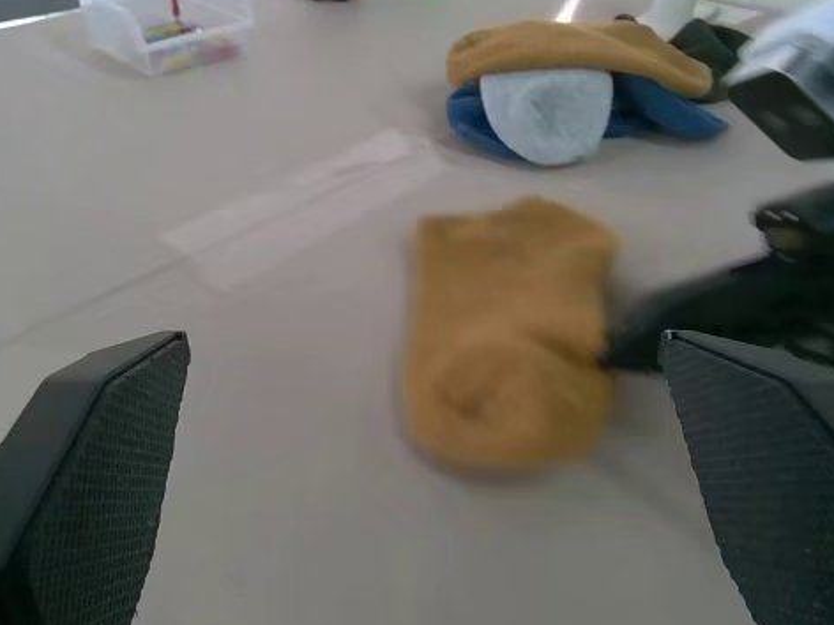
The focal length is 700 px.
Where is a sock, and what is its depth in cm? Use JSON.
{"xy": [507, 392], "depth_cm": 23.6}
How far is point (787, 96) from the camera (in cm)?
20.4
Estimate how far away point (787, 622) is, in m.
0.072
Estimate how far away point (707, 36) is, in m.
0.509
